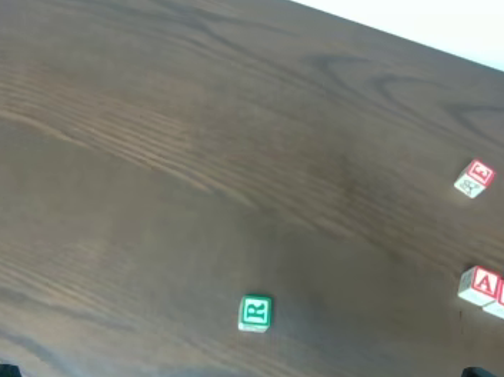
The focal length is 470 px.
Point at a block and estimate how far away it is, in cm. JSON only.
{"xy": [480, 282], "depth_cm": 50.5}
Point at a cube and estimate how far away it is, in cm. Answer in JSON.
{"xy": [254, 312], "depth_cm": 47.3}
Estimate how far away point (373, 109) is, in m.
0.625
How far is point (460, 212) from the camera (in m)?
0.573
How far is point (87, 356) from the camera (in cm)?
47.3
